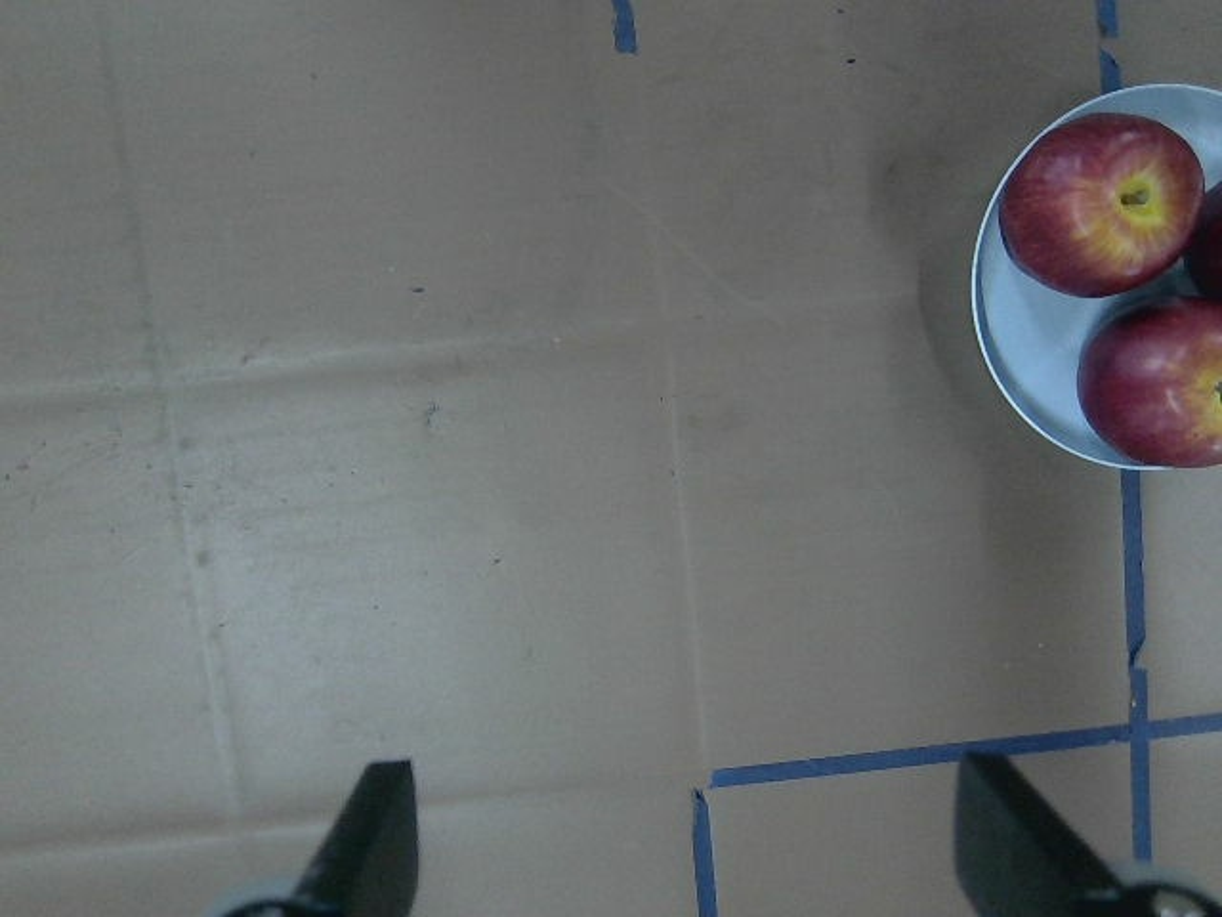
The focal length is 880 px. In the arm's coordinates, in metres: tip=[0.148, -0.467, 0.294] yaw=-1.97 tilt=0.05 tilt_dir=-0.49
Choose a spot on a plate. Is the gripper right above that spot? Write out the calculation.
Plate: at (1033, 329)
Going straight down, the gripper lands at: (638, 547)
Gap right in the picture ~ 0.197 m
Gap up in the picture ~ 0.108 m
Picture right, in the arm's axes = (cos(yaw), sin(yaw)) = (cos(-1.97), sin(-1.97)) = (-0.389, -0.921)
Picture up, in the arm's axes = (-sin(yaw), cos(yaw)) = (0.921, -0.389)
Move = gap right * picture right + gap up * picture up = 0.197 * (-0.389, -0.921) + 0.108 * (0.921, -0.389) = (0.023, -0.223) m
Target = tip + move = (0.148, -0.467) + (0.023, -0.223) = (0.171, -0.690) m
Distance to move = sqrt(0.023**2 + (-0.223)**2) = 0.224 m
Lined up (within 0.02 m)? 0.224 >= 0.02, so no
